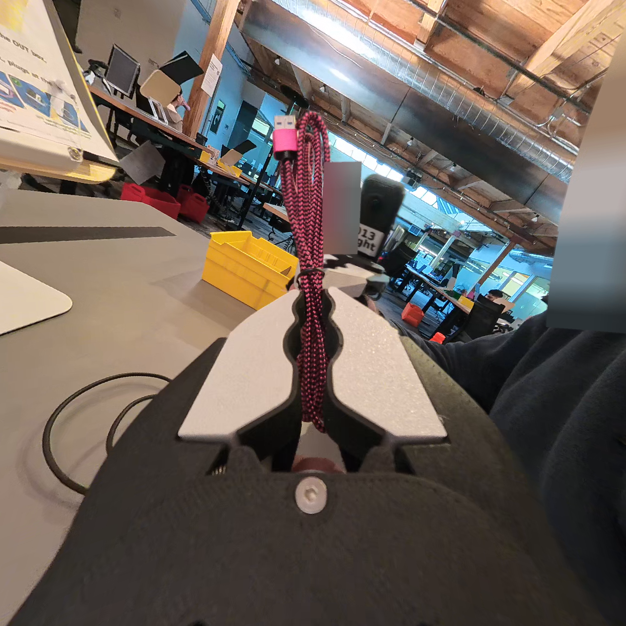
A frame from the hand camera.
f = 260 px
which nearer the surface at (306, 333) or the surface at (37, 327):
surface at (306, 333)
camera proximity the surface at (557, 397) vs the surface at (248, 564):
surface at (248, 564)
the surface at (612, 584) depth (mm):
164
